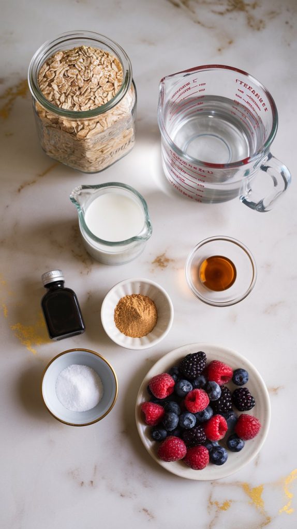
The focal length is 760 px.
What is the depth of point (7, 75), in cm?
71.8
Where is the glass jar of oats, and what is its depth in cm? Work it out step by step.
Location: (83, 100)
Edges: (72, 32), (95, 172)
Apparent size = √((95 − 72)² + (172 − 32)²) = 142 px
Physical size ≈ 11.8 cm
Depth = focal length × physical size / apparent size = 760 × 11.8 / 142 = 63.2 cm
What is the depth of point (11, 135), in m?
0.714
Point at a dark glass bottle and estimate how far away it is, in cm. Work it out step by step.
Location: (60, 307)
Edges: (50, 270), (68, 337)
Apparent size = √((68 − 50)² + (337 − 270)²) = 69 px
Physical size ≈ 6.0 cm
Depth = focal length × physical size / apparent size = 760 × 6.0 / 69 = 66.1 cm
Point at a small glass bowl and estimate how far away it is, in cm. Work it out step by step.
Location: (231, 255)
Edges: (193, 248), (249, 292)
Apparent size = √((249 − 193)² + (292 − 248)²) = 71 px
Physical size ≈ 6.7 cm
Depth = focal length × physical size / apparent size = 760 × 6.7 / 71 = 71.7 cm
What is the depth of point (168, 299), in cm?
68.1
